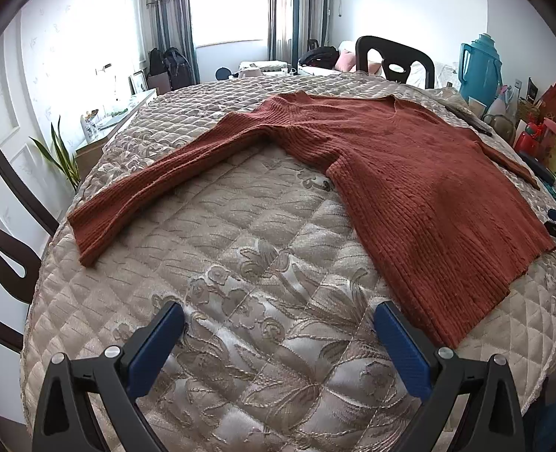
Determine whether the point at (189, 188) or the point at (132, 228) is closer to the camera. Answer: the point at (132, 228)
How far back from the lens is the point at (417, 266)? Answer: 11.5 centimeters
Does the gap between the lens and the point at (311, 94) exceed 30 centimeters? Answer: yes
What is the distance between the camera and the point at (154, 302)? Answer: 11.4 centimeters
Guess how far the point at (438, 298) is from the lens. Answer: 10.0 centimeters
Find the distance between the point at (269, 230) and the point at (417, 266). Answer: 9.7 centimeters
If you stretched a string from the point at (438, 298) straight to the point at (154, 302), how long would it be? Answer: 16.2 centimeters
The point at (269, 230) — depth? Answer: 15.2 centimeters
